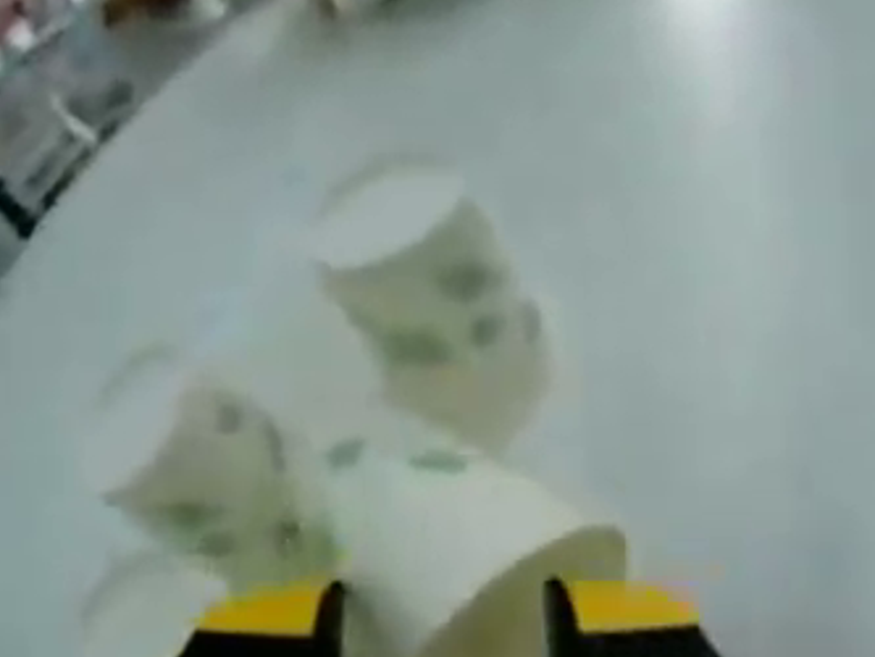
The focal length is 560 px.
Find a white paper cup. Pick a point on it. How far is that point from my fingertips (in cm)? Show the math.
Where the fingertips would meet: at (419, 559), depth ≈ 12.4 cm
White paper cup: at (411, 261), depth ≈ 14.6 cm
Forward = object depth - fingertip depth = 14.6 - 12.4 = 2.2 cm
Right of the fingertips ≈ -0.3 cm
Down from the fingertips ≈ -7.2 cm
Distance = √(forward² + right² + down²) = √(2.2² + (-0.3)² + (-7.2)²) = 7.5 cm
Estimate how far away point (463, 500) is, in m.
0.12
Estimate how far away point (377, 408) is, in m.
0.22
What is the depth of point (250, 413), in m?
0.17
